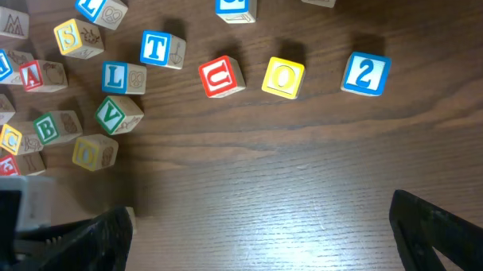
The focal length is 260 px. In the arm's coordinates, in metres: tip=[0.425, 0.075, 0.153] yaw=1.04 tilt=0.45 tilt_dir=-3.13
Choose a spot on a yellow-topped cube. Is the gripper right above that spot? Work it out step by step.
Yellow-topped cube: at (285, 71)
Where the gripper would land: (293, 155)
Gap right in the picture ≈ -0.004 m
Gap up in the picture ≈ 0.076 m
Picture right, in the arm's axes = (cos(yaw), sin(yaw)) = (cos(1.04), sin(1.04)) = (0.506, 0.862)
Picture up, in the arm's axes = (-sin(yaw), cos(yaw)) = (-0.862, 0.506)
Move = gap right · picture right + gap up · picture up = -0.004 · (0.506, 0.862) + 0.076 · (-0.862, 0.506) = (-0.068, 0.035) m
Target = tip + move = (0.425, 0.075) + (-0.068, 0.035) = (0.357, 0.110) m
Distance to move = √((-0.068)² + 0.035²) = 0.076 m
Lined up (within 0.02 m)? 0.076 ≥ 0.02, so no
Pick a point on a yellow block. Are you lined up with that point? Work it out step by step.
Yellow block: at (66, 31)
Where the gripper would land: (293, 155)
Gap right in the picture ≈ -0.232 m
Gap up in the picture ≈ 0.126 m
Picture right, in the arm's axes = (cos(yaw), sin(yaw)) = (cos(1.04), sin(1.04)) = (0.506, 0.862)
Picture up, in the arm's axes = (-sin(yaw), cos(yaw)) = (-0.862, 0.506)
Move = gap right · picture right + gap up · picture up = -0.232 · (0.506, 0.862) + 0.126 · (-0.862, 0.506) = (-0.226, -0.136) m
Target = tip + move = (0.425, 0.075) + (-0.226, -0.136) = (0.199, -0.061) m
Distance to move = √((-0.226)² + (-0.136)²) = 0.264 m
Lined up (within 0.02 m)? 0.264 ≥ 0.02, so no
